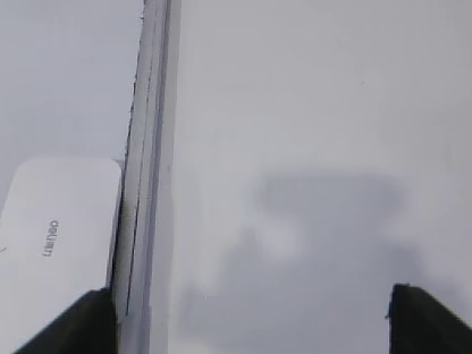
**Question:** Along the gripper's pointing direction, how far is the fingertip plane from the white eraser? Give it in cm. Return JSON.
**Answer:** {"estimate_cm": 16.6}

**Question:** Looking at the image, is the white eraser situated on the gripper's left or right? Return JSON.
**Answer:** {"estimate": "left"}

